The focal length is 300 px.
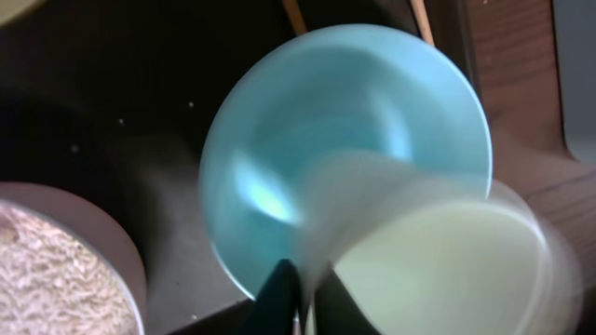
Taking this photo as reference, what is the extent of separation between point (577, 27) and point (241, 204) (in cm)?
20.9

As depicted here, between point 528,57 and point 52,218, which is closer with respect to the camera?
point 52,218

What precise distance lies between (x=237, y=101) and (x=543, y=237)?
0.23m

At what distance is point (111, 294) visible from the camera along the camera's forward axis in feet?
0.46

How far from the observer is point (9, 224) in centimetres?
13.0

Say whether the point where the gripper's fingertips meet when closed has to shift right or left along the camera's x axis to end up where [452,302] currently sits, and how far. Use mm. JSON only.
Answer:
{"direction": "right", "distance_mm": 66}

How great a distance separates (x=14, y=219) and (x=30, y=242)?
12 millimetres

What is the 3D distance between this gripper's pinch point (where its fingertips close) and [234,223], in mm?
46

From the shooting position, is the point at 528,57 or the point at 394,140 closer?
the point at 394,140

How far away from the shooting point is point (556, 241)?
0.22 m

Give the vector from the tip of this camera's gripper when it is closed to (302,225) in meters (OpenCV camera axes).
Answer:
(0.002, -0.005, 0.054)

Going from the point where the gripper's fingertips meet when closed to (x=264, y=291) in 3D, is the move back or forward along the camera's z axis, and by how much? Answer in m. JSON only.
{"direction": "back", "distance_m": 0.025}

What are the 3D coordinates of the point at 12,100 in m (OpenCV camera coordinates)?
(-0.119, -0.028, 0.124)

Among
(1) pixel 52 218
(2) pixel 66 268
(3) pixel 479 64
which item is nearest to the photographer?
(1) pixel 52 218

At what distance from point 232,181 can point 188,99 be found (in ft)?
0.14

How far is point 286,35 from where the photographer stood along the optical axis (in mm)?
142

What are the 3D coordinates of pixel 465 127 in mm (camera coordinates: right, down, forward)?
(74, -18, 134)

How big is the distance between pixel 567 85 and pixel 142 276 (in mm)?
263

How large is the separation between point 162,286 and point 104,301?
1.01 inches

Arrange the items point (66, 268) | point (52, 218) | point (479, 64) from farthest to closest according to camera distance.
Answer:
point (479, 64) → point (66, 268) → point (52, 218)

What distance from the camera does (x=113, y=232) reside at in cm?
13.4

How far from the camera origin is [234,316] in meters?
0.17

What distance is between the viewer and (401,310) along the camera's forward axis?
12.6 cm

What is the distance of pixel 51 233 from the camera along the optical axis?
0.14 metres

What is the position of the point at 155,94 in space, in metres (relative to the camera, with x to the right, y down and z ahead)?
(-0.065, -0.033, 0.136)

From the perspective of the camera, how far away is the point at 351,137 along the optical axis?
0.15m

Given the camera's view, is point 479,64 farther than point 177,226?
Yes
